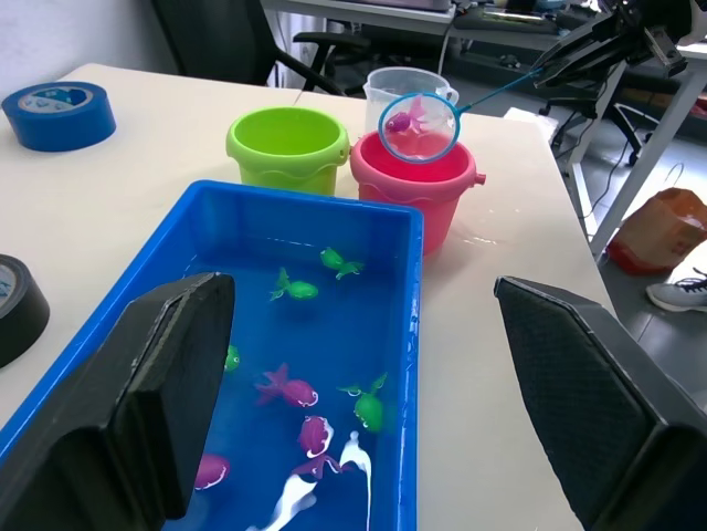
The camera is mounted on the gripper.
I want to know how far point (298, 436) is from the camera. (Unit: m) Answer: 0.272 m.
need distance point (298, 436) to point (164, 23)
(Unit: m) Answer: 0.987 m.
What's the z-distance of point (339, 488) from the camera? (Unit: m) Answer: 0.251 m.
distance camera point (523, 332)
(Unit: m) Answer: 0.088 m.
Identify whichever of point (164, 23) and point (355, 381) lies farther from the camera. Answer: Point (164, 23).
Depth of point (278, 180) from the viewer? (Unit: m) Answer: 0.406 m.
Find the depth of point (577, 366). (Unit: m) Answer: 0.068 m.
